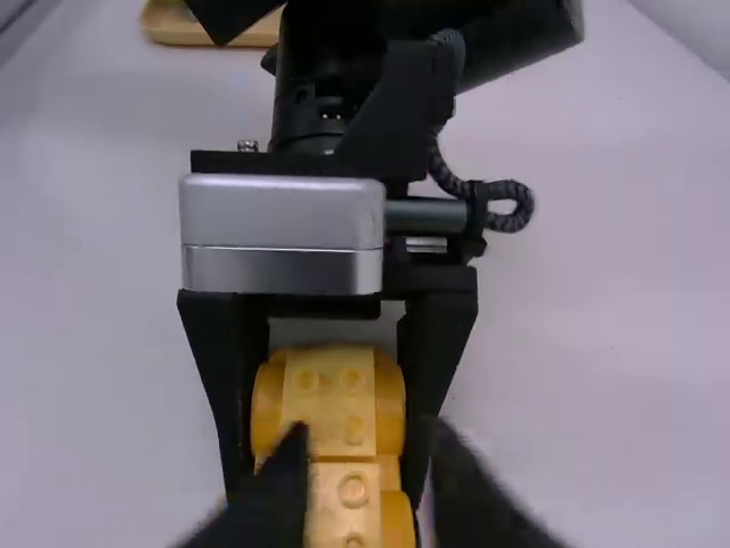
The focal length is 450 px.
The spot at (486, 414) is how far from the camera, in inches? 7.8 in.
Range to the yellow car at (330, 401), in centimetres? 15.2 cm.
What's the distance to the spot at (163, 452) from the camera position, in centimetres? 17.7 cm.
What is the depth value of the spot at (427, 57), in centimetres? 12.8 cm.
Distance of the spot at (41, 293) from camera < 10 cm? No.
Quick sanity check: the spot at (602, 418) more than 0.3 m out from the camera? No.
